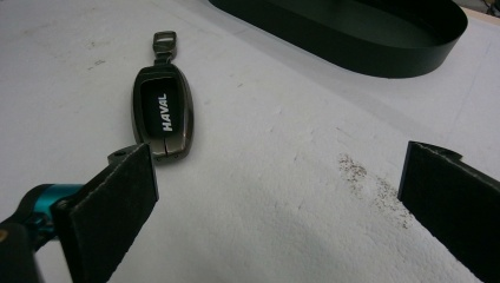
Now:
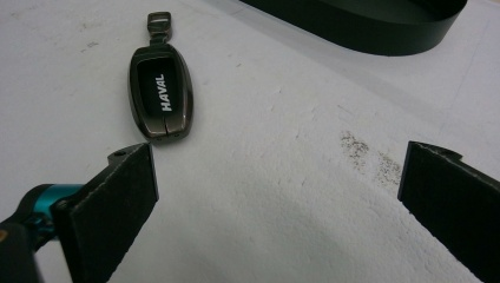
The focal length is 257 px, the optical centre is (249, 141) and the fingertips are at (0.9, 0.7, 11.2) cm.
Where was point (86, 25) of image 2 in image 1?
[95, 43]
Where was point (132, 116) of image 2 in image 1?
[133, 134]
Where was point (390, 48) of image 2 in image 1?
[390, 71]
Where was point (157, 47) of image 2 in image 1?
[161, 67]
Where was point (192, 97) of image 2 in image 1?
[193, 116]
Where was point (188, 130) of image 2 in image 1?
[187, 151]
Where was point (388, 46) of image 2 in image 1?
[388, 69]
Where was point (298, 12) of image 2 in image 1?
[300, 33]
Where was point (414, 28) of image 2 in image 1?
[414, 52]
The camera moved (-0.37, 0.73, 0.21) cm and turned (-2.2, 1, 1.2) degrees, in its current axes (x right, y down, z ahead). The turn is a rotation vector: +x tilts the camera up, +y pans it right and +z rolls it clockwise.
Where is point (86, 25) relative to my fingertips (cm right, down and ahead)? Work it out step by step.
Same point in image 1: (95, 43)
Lens distortion: small
Without the rotation = (95, 43) rotated by (2.2, -1, -1.2) degrees = (84, 34)
Disparity in y = 34 − 25 = 9 px, too small to triangulate
Depth ≈ 23.4 cm
Right of the camera ≈ -15.0 cm
Down from the camera ≈ -10.7 cm
From the fingertips = (right, down, depth) − fingertips = (-15.0, -10.7, 23.4) − (0.9, 0.7, 11.2) = (-15.9, -11.4, 12.2) cm
Is that point where the fingertips would close? no
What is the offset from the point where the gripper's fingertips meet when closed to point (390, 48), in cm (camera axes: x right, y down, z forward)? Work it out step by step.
Same point in image 1: (390, 71)
Lens distortion: small
Without the rotation = (390, 71) rotated by (2.2, -1, -1.2) degrees = (384, 58)
Disparity in y = 58 − 48 = 10 px
Pixels from centre = 58 − 141 = -83 px
Depth = (focal length × move down − pixels from centre × move ahead) / disparity = (257 × 0.73 − (-83) × 0.21) / 10 = (187.61 − (-17.43)) / 10 = 205.04 / 10 = 20.5 cm
Right of the camera ≈ 11.4 cm
Down from the camera ≈ -7.4 cm
From the fingertips = (right, down, depth) − fingertips = (11.4, -7.4, 20.5) − (0.9, 0.7, 11.2) = (10.5, -8.1, 9.3) cm
Is that point where the fingertips would close? no
